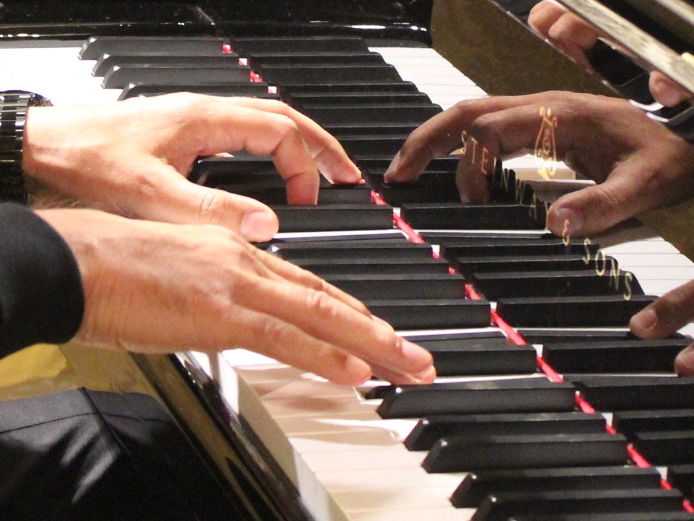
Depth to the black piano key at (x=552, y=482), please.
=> 840 mm
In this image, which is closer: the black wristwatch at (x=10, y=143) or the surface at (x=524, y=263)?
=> the surface at (x=524, y=263)
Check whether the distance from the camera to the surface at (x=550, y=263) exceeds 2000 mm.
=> no
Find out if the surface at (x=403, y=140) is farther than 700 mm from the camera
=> yes
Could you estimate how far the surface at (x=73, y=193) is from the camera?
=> 1146 mm
